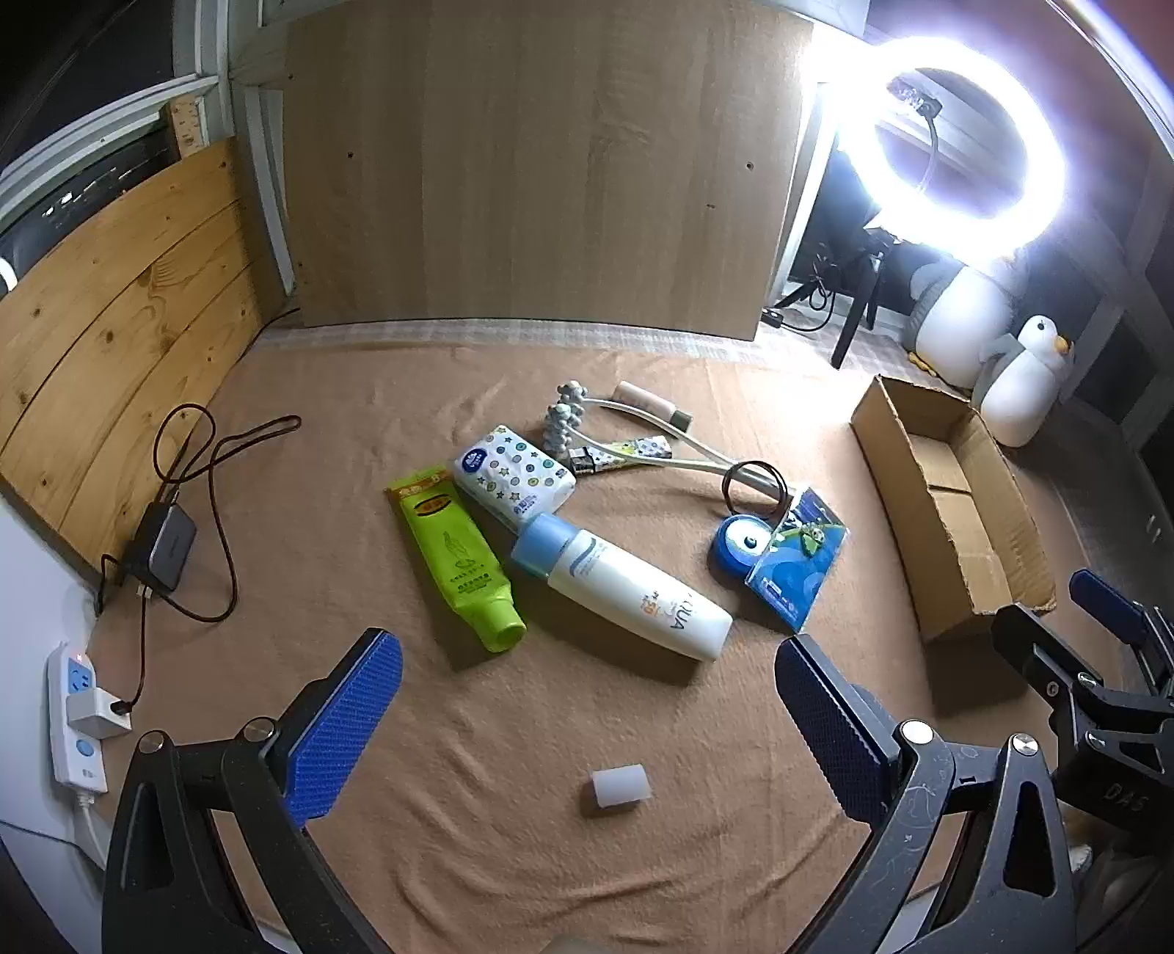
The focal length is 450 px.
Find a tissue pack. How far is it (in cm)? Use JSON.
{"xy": [513, 473], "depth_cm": 31.1}
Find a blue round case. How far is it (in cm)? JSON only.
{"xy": [742, 551], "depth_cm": 30.7}
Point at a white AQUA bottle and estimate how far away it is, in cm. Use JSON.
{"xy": [624, 587], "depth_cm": 26.9}
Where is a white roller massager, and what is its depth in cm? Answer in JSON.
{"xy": [563, 425], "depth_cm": 33.2}
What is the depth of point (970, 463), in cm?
38.7
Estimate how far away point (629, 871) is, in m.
0.19
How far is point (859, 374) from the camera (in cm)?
49.0
